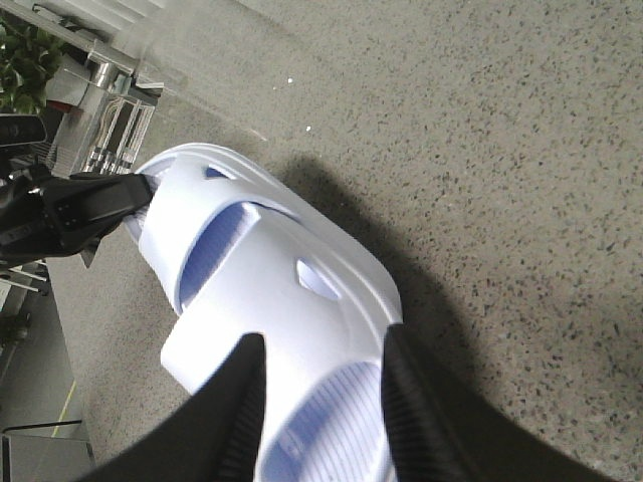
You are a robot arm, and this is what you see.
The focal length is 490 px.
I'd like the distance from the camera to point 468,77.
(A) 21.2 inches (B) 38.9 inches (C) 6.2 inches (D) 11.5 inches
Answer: D
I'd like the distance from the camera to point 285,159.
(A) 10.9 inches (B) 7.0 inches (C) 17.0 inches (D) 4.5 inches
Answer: C
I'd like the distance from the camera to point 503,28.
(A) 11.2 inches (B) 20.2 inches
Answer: A
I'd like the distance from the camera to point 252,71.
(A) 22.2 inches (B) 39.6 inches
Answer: A
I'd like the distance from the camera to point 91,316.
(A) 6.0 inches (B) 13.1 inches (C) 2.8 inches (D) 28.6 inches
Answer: D
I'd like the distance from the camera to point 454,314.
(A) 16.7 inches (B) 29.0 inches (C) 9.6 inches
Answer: C
